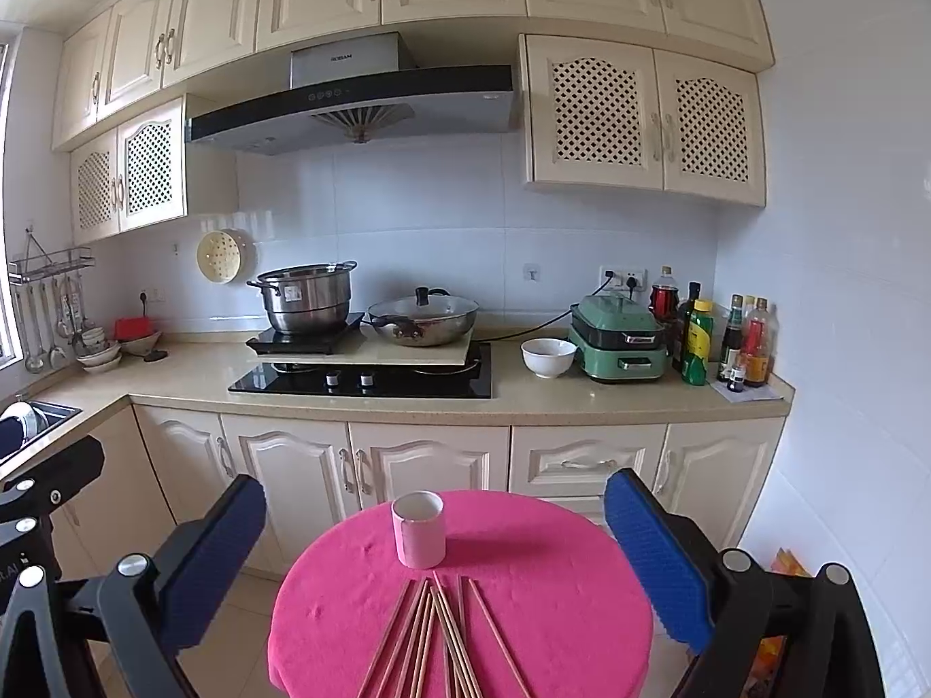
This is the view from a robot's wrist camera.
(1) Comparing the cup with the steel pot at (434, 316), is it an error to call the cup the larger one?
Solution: yes
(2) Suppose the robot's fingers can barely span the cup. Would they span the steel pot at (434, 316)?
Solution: no
